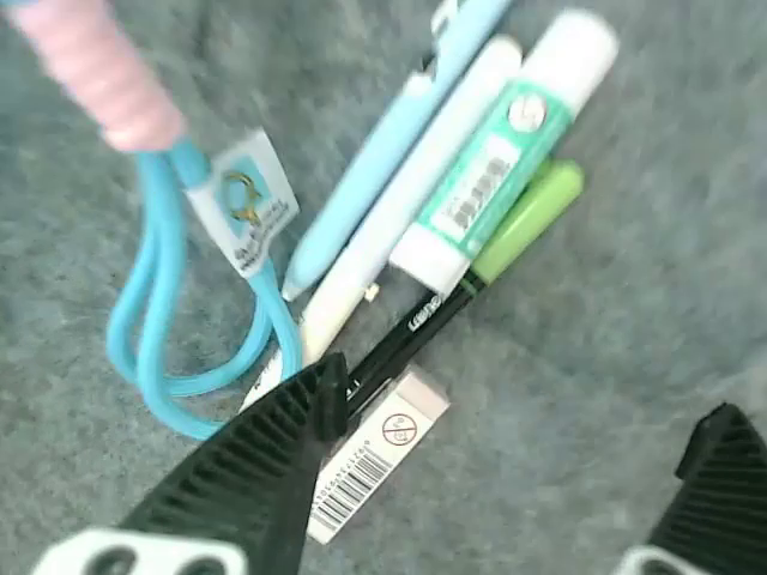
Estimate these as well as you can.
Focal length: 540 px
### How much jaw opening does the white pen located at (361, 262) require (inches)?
0.4 inches.

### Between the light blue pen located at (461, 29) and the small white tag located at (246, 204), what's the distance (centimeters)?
7.5 centimeters.

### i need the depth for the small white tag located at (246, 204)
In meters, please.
0.135 meters.

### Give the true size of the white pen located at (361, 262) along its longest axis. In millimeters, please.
102 millimeters.

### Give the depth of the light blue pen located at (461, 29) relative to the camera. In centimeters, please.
14.6 centimeters.

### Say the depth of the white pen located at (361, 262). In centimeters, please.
15.3 centimeters.

